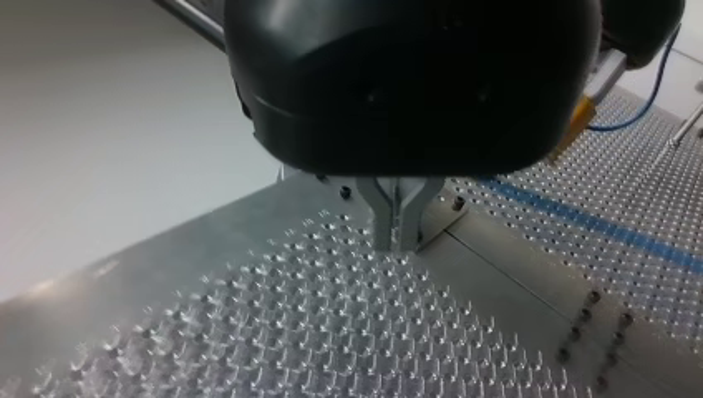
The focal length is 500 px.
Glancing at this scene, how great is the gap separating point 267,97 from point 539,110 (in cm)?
4.4

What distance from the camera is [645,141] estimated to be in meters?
0.77

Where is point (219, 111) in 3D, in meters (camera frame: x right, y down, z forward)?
(-0.137, -0.103, 0.503)

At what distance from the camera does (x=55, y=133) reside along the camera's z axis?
39.7cm

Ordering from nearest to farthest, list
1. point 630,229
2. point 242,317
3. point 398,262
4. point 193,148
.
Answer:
point 242,317, point 398,262, point 193,148, point 630,229

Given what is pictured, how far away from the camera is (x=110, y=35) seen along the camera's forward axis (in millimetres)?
569

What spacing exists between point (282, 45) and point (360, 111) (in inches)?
0.60

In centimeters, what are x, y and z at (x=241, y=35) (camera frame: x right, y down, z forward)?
(-1.8, -2.8, 7.8)

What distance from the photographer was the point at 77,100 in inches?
17.33

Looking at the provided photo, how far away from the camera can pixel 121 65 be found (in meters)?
0.51

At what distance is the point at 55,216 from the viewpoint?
33.1 cm

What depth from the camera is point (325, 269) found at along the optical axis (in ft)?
1.18

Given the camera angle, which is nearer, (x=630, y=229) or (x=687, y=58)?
(x=630, y=229)

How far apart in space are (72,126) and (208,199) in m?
0.13

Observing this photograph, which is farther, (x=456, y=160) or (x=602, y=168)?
(x=602, y=168)

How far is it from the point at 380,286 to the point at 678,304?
0.30 metres

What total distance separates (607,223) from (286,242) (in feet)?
1.19

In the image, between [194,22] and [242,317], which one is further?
[194,22]

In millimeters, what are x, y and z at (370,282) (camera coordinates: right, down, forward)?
(10, 49, 366)

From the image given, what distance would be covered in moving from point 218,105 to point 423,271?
10.80 inches

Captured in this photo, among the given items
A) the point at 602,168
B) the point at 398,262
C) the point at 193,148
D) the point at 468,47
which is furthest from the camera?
the point at 602,168

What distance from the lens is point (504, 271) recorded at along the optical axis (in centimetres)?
42.4

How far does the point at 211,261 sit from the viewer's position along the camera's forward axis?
335 mm
